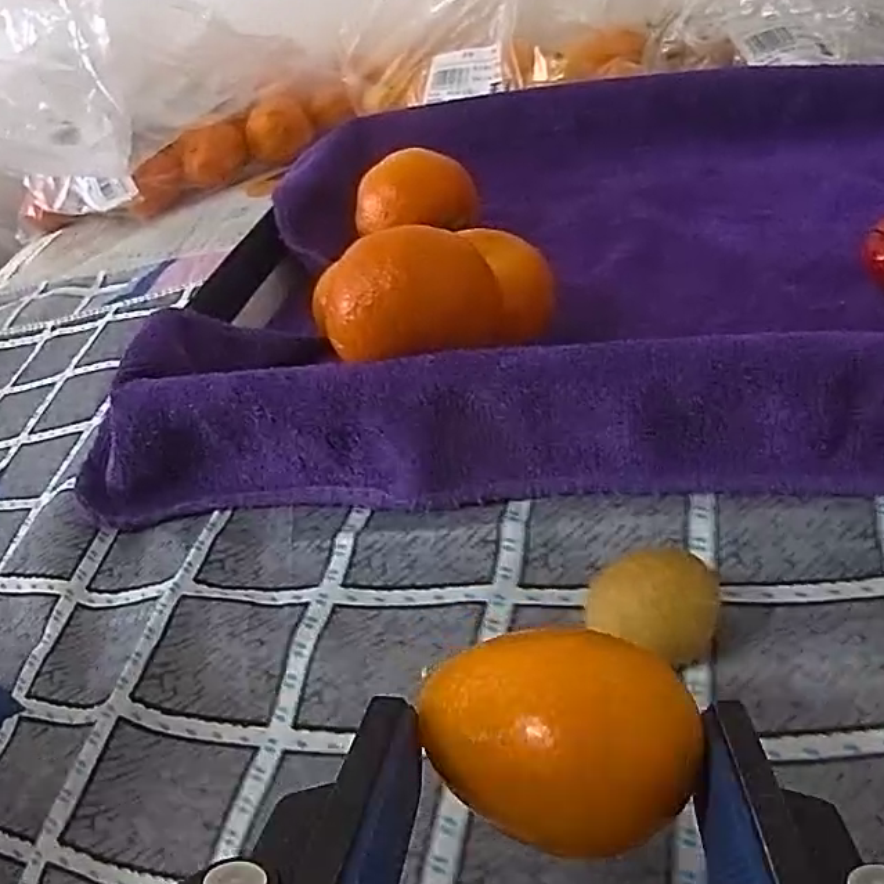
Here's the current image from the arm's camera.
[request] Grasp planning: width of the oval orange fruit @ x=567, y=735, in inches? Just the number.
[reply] 1.5
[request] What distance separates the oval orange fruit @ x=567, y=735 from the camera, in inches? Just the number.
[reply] 4.0
